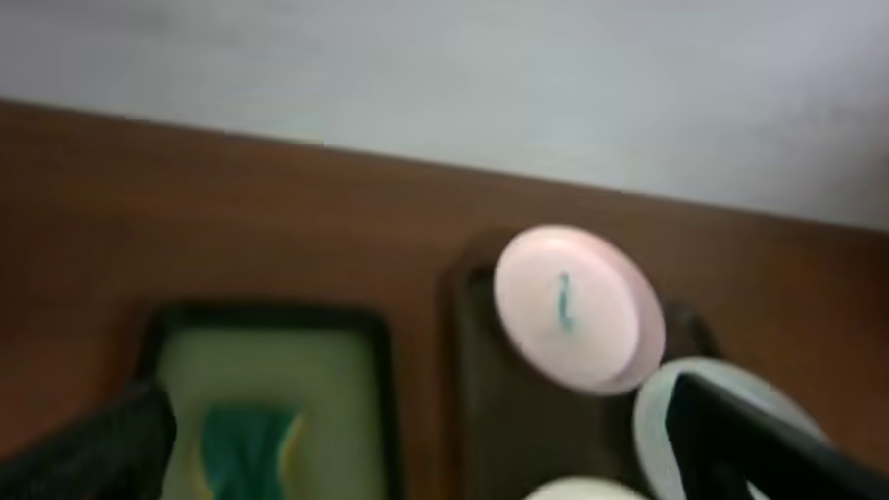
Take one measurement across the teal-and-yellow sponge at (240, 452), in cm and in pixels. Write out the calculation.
Physical size ≈ 5.7 cm
Endpoints: (200, 452), (284, 452)
Apparent size = 284 − 200 = 84 px
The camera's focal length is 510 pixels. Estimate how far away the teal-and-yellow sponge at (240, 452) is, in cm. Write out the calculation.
Distance from the camera = focal length × physical size ÷ apparent size = 510 × 5.7 ÷ 84 = 34.6 cm
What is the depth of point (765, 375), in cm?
56.0
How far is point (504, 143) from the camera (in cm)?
65.9
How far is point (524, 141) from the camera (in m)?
0.659
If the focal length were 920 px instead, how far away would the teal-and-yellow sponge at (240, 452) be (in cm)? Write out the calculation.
Distance from the camera = focal length × physical size ÷ apparent size = 920 × 5.7 ÷ 84 = 62.4 cm
